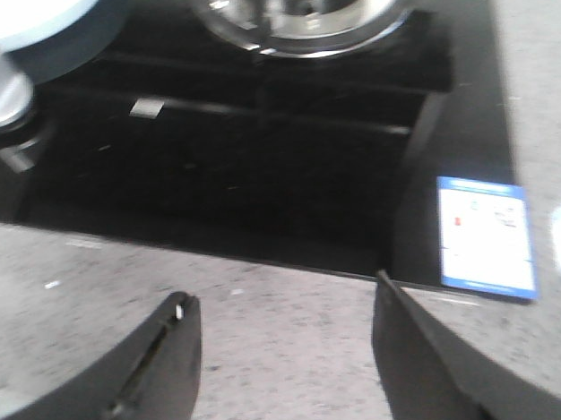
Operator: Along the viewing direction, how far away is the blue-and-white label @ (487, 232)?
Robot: 0.245 m
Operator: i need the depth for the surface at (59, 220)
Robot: 0.249 m
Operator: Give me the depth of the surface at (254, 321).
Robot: 0.229 m
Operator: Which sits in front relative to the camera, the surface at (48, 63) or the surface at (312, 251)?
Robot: the surface at (312, 251)
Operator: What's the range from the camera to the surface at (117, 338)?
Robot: 0.225 m
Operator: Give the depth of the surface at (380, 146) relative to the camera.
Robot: 0.272 m
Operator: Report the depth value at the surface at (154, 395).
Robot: 0.082 m
